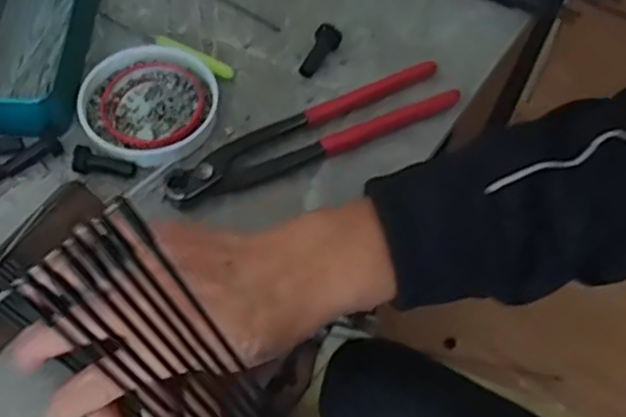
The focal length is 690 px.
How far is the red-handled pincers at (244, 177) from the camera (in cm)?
43.4
